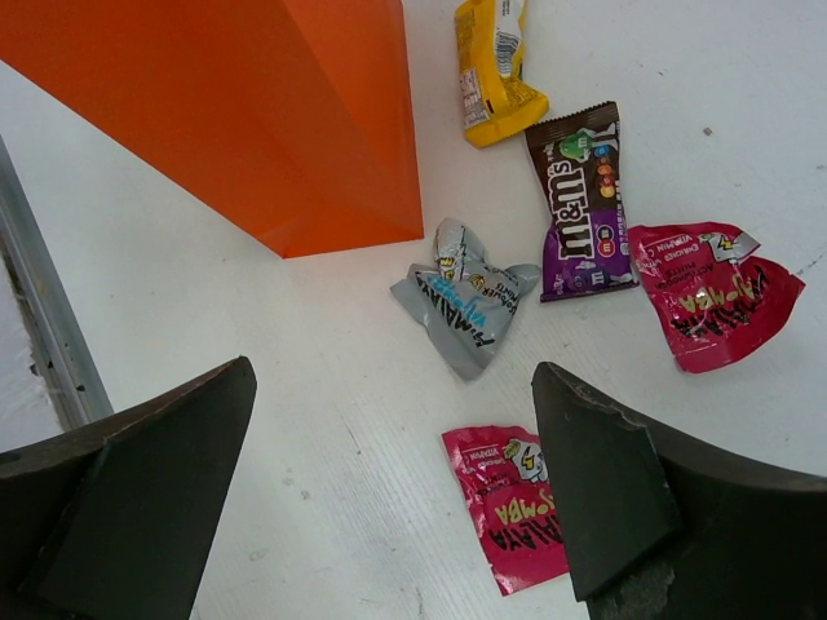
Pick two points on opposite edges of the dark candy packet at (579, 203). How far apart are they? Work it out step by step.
True size ≈ 12.4 cm
Edge pixels: (569, 116), (590, 294)
Apparent size = sqrt((590 - 569)^2 + (294 - 116)^2) = 179 px
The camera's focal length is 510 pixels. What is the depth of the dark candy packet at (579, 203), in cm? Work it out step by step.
Depth = focal length * true size / apparent size = 510 * 12.4 / 179 = 35.3 cm
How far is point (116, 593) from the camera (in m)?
0.083
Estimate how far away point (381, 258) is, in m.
0.375
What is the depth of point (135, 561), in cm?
8.8
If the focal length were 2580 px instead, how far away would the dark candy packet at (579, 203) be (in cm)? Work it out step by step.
Depth = focal length * true size / apparent size = 2580 * 12.4 / 179 = 178.7 cm
